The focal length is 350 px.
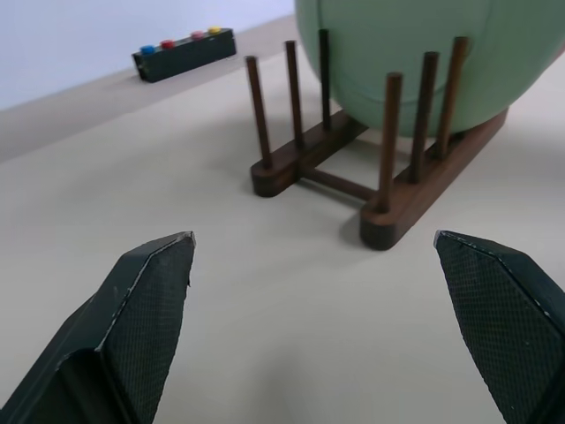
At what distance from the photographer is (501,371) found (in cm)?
7.3

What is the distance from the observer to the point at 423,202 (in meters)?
0.218

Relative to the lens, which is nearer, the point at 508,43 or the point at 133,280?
the point at 133,280

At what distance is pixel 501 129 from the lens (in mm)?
298

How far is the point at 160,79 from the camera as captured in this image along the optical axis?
0.534 metres

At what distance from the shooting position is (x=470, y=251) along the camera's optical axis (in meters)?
0.086

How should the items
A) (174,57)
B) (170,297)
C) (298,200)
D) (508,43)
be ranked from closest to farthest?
1. (170,297)
2. (508,43)
3. (298,200)
4. (174,57)

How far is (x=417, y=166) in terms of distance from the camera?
0.211m

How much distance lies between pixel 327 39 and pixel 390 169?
10.4 cm

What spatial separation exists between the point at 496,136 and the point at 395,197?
0.151 metres

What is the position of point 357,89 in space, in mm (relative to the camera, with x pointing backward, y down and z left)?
(-243, -86, -53)

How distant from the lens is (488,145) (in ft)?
0.928

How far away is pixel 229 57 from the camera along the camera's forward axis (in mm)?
601

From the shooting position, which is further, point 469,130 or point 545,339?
point 469,130

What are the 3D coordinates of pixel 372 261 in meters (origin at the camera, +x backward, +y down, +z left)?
(-0.198, 0.028, -0.051)

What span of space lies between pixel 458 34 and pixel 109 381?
0.705ft

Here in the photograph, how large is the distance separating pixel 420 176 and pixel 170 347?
0.183 metres

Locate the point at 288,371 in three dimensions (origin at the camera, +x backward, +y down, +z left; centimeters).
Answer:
(-14.5, 6.6, -0.3)

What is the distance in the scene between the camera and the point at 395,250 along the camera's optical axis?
0.204 meters

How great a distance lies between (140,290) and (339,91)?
226 mm

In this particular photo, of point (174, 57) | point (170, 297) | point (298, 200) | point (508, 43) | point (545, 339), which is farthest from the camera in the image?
point (174, 57)

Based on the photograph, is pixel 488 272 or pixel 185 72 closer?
pixel 488 272
